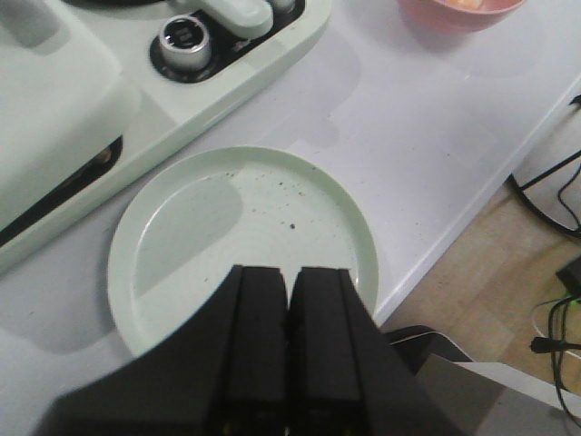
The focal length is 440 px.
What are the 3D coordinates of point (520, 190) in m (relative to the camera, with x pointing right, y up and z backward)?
(0.664, 0.021, -1.299)

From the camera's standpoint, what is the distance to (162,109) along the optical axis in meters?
0.300

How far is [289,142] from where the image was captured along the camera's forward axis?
1.216ft

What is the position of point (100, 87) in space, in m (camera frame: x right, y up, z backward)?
(-0.100, 0.058, -0.234)

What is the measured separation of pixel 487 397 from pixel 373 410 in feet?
2.420

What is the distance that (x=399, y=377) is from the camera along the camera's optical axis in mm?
75

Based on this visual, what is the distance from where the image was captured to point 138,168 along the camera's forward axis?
29.9 centimetres

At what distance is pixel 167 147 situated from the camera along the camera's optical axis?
1.006 ft

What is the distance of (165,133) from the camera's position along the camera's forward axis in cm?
29.5

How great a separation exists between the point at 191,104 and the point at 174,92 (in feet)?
0.047

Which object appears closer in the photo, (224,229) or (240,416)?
(240,416)

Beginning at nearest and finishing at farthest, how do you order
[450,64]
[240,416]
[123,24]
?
1. [240,416]
2. [123,24]
3. [450,64]

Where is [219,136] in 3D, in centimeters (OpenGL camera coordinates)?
(-5.9, 5.0, -36.3)

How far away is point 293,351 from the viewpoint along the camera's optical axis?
0.293ft

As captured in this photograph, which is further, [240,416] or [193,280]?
[193,280]

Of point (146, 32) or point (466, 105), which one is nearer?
point (146, 32)

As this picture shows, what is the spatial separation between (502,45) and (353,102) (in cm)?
17.1

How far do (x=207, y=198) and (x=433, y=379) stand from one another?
2.282 ft

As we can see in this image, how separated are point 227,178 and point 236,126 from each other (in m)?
0.050

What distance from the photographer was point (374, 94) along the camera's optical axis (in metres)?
0.400

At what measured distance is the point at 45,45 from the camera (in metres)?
0.235

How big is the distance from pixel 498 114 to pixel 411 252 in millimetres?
162

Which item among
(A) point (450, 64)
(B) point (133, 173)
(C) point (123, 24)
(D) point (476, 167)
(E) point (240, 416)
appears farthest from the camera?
(A) point (450, 64)
